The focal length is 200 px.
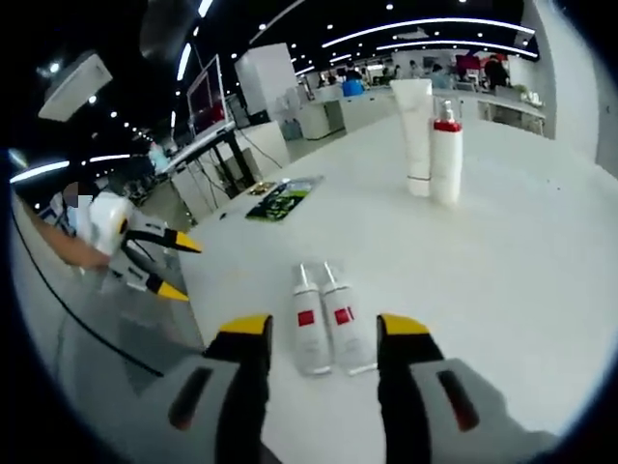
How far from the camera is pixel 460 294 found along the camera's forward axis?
163 mm

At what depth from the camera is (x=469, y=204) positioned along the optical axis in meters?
0.26

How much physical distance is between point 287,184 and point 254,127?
2083 millimetres

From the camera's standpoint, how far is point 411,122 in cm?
23.5

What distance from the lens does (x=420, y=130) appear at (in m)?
0.23

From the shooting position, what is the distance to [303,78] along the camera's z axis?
4.55m

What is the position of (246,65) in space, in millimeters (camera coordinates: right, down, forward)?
(-1756, -3745, 3346)

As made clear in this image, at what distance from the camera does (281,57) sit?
3.46 metres

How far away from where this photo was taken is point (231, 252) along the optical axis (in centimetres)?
31.8

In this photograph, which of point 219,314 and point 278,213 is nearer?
point 219,314

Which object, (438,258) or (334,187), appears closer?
(438,258)

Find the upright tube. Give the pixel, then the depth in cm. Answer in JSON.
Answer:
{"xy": [415, 135], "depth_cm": 24.4}

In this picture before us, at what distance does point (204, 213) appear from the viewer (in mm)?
1720

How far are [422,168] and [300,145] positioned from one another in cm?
375.4

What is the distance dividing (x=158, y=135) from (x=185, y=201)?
3615 mm

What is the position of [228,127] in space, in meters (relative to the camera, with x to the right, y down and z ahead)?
(-0.275, -0.291, 0.496)

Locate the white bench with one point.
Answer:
(521, 272)

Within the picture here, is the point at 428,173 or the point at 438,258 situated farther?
the point at 428,173

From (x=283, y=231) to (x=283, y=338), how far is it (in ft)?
0.59
